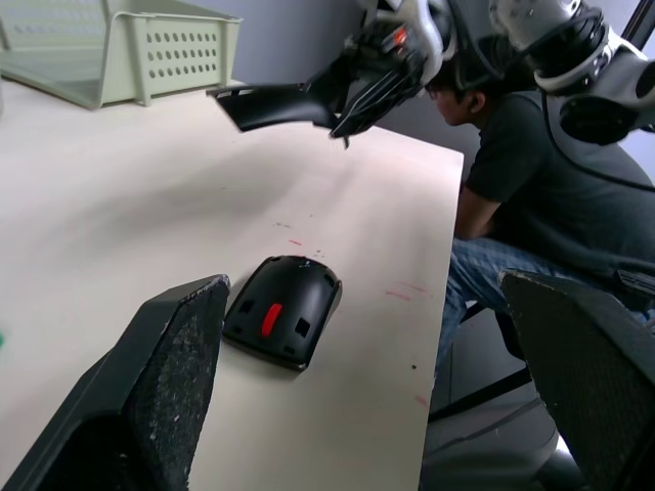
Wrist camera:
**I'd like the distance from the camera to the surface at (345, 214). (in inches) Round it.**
About 16 inches from the camera.

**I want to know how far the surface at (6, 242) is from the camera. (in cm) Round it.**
26 centimetres.

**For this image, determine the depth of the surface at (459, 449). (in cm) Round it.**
The depth is 40 centimetres.

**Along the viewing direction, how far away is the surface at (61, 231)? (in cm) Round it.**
Close to 28 centimetres.

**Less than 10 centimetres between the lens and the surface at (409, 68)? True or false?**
False

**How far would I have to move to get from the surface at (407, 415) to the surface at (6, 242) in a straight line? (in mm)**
Straight line: 272 millimetres.

